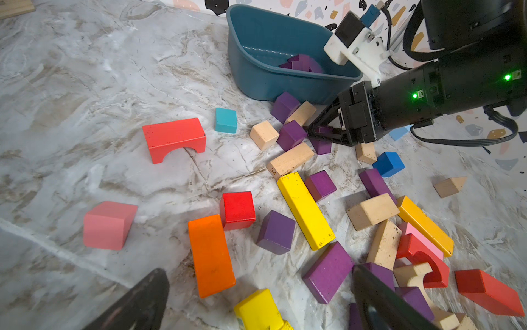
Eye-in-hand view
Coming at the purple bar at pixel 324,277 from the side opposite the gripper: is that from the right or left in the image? Right.
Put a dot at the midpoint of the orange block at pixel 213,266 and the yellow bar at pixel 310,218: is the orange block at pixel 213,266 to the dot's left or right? Left.
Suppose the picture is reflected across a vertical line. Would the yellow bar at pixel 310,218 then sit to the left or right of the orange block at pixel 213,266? Left.
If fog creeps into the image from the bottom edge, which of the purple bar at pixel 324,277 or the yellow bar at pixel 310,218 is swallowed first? The purple bar.
